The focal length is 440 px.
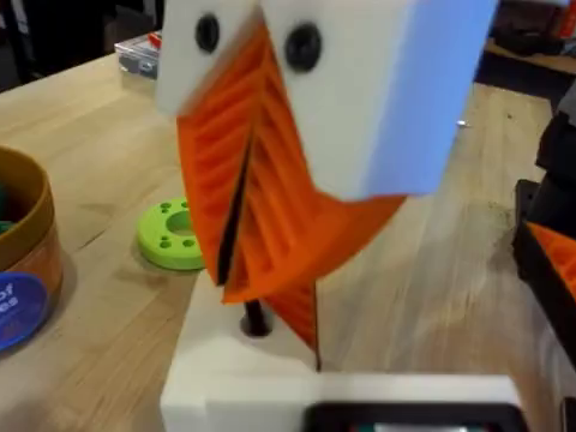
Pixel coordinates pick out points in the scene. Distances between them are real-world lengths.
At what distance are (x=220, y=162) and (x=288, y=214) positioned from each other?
39 mm

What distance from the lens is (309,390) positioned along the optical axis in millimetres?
83

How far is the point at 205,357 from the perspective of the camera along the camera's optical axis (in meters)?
0.098

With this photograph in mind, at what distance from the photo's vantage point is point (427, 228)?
46.8 centimetres

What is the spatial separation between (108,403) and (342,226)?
0.810 ft

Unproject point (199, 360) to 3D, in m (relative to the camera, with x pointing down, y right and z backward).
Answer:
(0.032, -0.019, -0.097)

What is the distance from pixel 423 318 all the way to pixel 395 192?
0.290 m

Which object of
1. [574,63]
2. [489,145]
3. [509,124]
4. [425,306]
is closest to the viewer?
[425,306]

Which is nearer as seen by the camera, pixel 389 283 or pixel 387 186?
pixel 387 186

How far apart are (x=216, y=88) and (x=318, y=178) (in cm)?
6.0

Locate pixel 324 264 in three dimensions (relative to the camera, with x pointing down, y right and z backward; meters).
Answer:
(0.014, 0.011, -0.127)

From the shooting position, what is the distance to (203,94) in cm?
14.9

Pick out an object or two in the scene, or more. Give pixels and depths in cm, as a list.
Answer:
- white holder (221,383): 9.0 cm

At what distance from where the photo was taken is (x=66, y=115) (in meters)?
0.596

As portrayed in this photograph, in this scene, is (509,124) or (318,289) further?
(509,124)

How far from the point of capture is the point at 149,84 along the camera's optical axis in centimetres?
70.8

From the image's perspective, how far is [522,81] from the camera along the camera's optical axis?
5.873 ft

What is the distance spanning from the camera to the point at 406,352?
335 mm
